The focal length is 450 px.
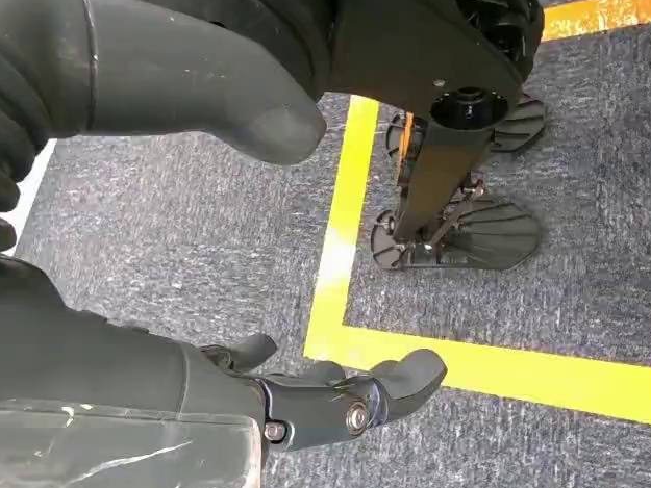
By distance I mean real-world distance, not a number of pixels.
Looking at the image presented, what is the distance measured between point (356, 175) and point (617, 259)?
0.369 metres

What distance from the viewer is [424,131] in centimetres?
32.9

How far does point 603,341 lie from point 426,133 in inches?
13.68

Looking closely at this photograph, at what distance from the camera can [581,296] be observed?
1.703ft

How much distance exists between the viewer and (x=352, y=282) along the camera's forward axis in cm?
66.4

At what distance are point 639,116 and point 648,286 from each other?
0.685 ft

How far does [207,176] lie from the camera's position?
34.26 inches

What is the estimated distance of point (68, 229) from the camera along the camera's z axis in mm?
1039

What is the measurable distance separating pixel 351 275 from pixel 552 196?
0.287 metres

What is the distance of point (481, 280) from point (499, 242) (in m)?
0.052

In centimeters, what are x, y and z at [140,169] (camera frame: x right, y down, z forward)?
(-40.0, -16.2, 97.4)

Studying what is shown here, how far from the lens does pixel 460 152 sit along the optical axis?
34.0 cm

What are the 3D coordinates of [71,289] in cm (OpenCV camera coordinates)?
(-55.0, 9.9, 97.0)

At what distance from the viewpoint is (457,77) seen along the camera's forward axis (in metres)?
0.252

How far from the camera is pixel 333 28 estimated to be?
0.212 meters

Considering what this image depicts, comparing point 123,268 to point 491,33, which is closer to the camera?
point 491,33

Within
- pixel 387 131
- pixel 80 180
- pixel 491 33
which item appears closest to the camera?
pixel 491 33

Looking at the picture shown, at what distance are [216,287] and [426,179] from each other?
1.635 feet

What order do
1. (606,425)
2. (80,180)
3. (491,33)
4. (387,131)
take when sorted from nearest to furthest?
1. (491,33)
2. (606,425)
3. (387,131)
4. (80,180)

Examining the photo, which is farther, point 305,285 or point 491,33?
point 305,285

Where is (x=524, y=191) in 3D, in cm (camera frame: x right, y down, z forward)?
(25.6, -6.7, 58.1)

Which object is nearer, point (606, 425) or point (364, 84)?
point (364, 84)

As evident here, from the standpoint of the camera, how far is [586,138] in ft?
1.845
